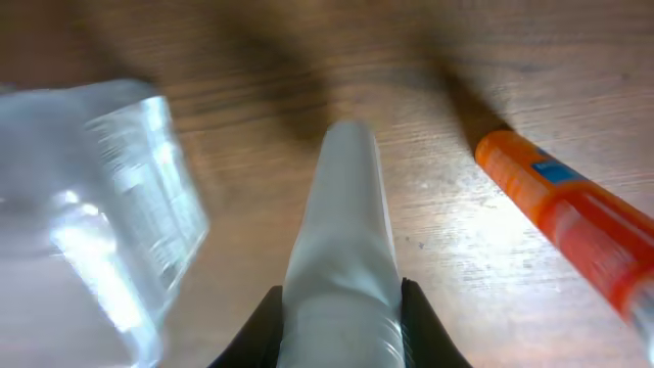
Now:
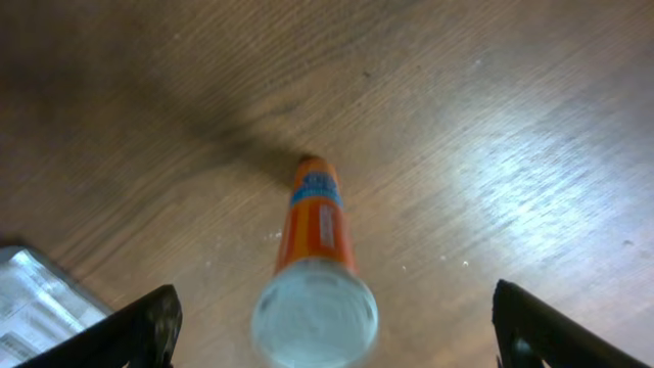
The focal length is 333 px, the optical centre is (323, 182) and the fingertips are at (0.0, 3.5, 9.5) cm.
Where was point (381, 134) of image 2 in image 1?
[589, 140]
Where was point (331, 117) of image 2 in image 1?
[560, 100]
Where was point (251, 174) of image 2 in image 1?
[446, 114]
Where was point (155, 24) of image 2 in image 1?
out of view
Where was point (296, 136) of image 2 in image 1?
[514, 101]
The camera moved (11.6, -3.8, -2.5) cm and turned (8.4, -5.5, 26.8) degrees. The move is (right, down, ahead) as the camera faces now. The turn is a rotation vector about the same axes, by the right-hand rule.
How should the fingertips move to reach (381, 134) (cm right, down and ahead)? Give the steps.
In image 1: (589, 140)
Lens distortion: small
With the camera's turn undone = (589, 140) rotated by (-8.4, 5.5, -26.8) degrees = (594, 58)
Parallax in x = 594 - 381 = 213 px
Pixels from centre = 594 - 323 = 271 px
Depth = (focal length * move right - pixels from centre * move ahead) / parallax = (333 * 11.6 - 271 * (-2.5)) / 213 = (3862.8 - (-677.5)) / 213 = 4540.3 / 213 = 21.3 cm
Right of the camera = (x - centre x) * depth / focal length = (381 - 323) * 21.3 / 333 = 3.7 cm
Down from the camera = (y - centre y) * depth / focal length = (134 - 182) * 21.3 / 333 = -3.1 cm
From the fingertips = (right, down, depth) - fingertips = (3.7, -3.1, 21.3) - (0.0, 3.5, 9.5) = (3.7, -6.6, 11.8) cm
Between the fingers? no
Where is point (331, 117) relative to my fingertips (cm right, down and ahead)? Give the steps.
In image 1: (560, 100)
Lens distortion: small
With the camera's turn undone = (560, 100) rotated by (-8.4, 5.5, -26.8) degrees = (543, 39)
Parallax in x = 543 - 331 = 212 px
Pixels from centre = 543 - 323 = 220 px
Depth = (focal length * move right - pixels from centre * move ahead) / parallax = (333 * 11.6 - 220 * (-2.5)) / 212 = (3862.8 - (-550)) / 212 = 4412.8 / 212 = 20.8 cm
Right of the camera = (x - centre x) * depth / focal length = (331 - 323) * 20.8 / 333 = 0.5 cm
Down from the camera = (y - centre y) * depth / focal length = (117 - 182) * 20.8 / 333 = -4.1 cm
From the fingertips = (right, down, depth) - fingertips = (0.5, -4.1, 20.8) - (0.0, 3.5, 9.5) = (0.5, -7.6, 11.3) cm
Between the fingers? no
